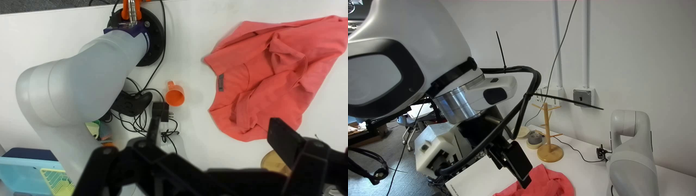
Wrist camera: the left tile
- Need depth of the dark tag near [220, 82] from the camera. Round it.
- 58 cm
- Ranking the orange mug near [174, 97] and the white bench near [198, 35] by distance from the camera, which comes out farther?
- The orange mug
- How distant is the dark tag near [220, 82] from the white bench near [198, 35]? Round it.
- 15 cm
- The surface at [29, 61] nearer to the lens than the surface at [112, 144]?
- Yep
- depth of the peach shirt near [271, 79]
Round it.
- 53 cm
